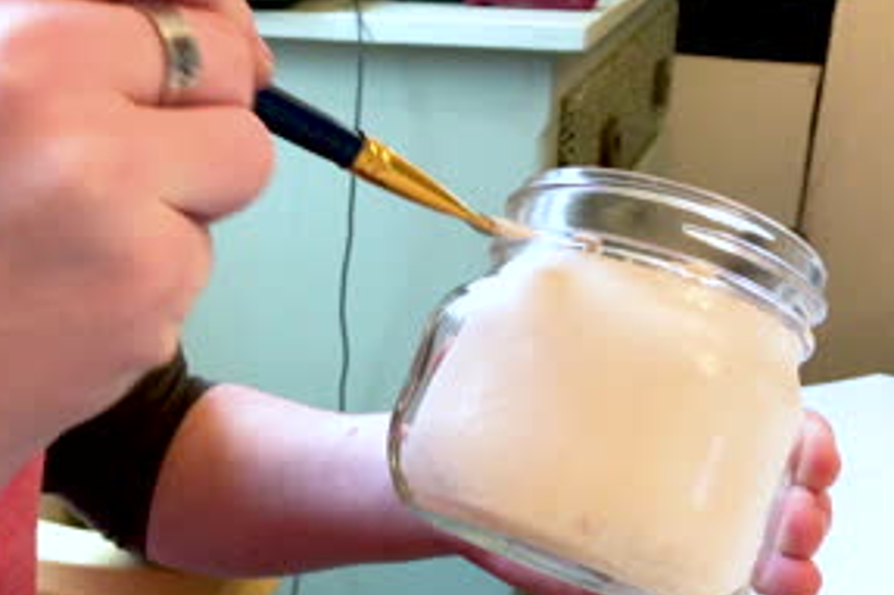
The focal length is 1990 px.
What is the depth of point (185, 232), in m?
0.372
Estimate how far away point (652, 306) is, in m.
0.448
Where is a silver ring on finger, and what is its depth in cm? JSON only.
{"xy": [175, 51], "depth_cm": 36.9}
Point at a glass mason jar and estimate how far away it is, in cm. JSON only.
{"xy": [618, 390], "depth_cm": 43.9}
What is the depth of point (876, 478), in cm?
59.7
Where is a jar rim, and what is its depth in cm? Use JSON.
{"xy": [693, 238], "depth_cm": 46.7}
